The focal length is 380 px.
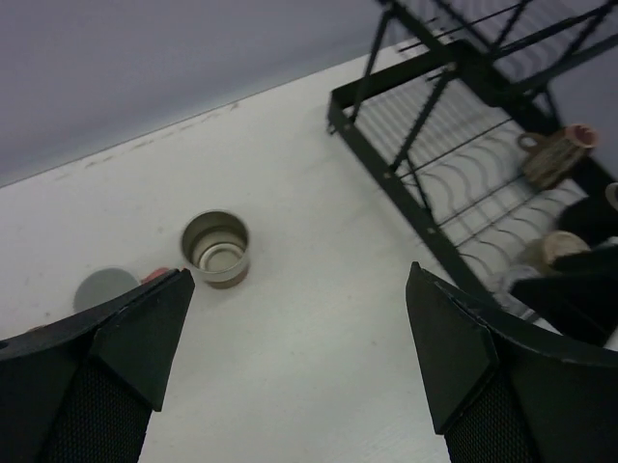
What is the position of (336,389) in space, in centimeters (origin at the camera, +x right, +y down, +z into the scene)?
(2.5, 18.2, 44.0)

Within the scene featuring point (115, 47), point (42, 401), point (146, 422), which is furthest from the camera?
point (115, 47)

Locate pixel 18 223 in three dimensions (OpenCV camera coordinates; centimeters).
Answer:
(-38.7, -1.5, 48.5)

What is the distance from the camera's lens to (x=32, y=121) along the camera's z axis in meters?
0.495

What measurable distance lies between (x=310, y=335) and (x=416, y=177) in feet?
0.776

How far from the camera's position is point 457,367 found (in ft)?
0.329

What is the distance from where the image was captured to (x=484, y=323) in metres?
0.091

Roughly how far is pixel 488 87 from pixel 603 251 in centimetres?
18.1

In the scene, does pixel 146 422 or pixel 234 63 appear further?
pixel 234 63

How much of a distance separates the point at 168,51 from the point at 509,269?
0.523 m

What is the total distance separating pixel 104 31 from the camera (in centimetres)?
45.1

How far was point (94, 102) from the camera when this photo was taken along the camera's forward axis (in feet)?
1.699

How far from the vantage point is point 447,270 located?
48.3 cm

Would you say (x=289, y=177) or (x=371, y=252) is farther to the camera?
(x=289, y=177)

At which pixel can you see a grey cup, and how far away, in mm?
(103,287), 382 mm

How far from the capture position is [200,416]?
41.4 centimetres

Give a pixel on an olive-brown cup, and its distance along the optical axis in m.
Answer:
(215, 249), 0.489 m

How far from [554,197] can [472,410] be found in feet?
1.959

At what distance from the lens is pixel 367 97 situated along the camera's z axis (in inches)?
24.02
